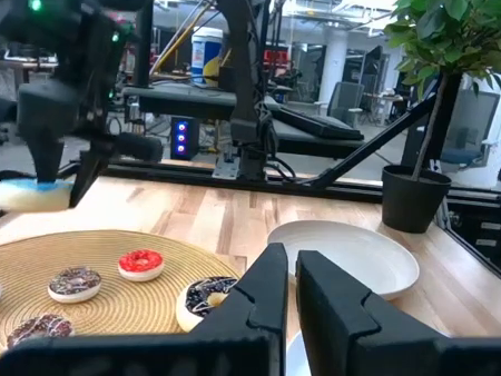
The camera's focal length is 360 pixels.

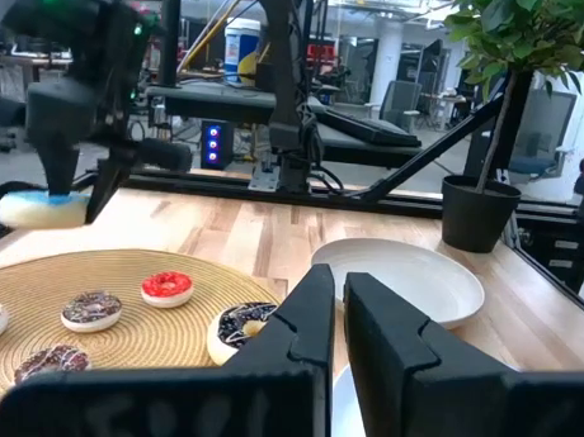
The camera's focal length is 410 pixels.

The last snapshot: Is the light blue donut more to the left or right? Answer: Left.
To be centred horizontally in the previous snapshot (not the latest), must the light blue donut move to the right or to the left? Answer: Right.
